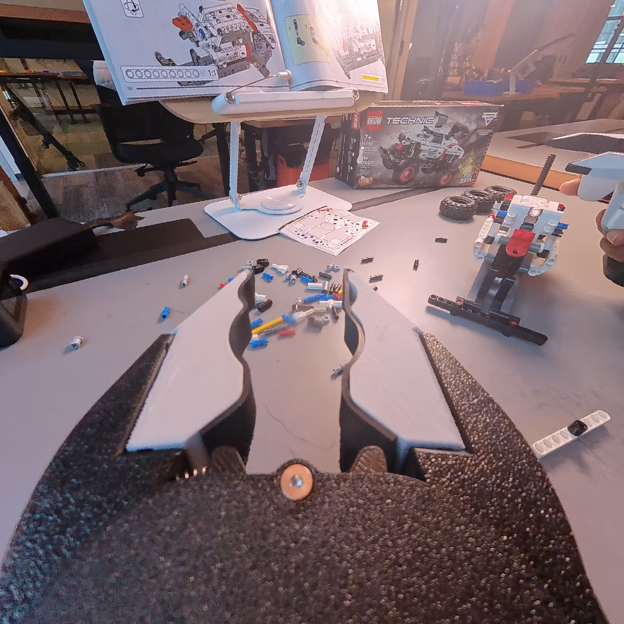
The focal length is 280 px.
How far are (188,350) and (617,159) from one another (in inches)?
12.98

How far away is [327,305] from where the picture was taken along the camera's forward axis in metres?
0.29

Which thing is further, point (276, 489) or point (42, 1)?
point (42, 1)

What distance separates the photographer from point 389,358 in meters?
0.09

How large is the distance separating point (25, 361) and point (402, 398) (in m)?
0.31

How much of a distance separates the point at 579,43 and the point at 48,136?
186.15 inches

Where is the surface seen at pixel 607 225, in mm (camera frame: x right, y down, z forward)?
(255, -75, 249)

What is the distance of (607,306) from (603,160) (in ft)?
0.55

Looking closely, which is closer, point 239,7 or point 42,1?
point 239,7

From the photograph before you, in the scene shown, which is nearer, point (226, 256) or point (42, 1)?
point (226, 256)

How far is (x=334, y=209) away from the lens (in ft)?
1.56

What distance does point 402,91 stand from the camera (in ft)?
7.64

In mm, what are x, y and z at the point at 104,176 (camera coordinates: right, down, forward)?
(-2105, -1381, 2752)

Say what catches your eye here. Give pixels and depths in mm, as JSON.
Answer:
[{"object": "white stand", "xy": [277, 216], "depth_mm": 459}, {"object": "open instruction booklet", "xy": [223, 30], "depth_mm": 296}, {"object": "sticker sheet", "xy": [328, 230], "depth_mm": 420}, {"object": "black pin", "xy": [571, 432], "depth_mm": 195}]

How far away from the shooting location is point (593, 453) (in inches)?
7.63

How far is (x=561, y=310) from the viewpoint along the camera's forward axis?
0.995ft

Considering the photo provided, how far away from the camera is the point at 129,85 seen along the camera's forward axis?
26.9 cm

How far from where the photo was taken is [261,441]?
0.19m
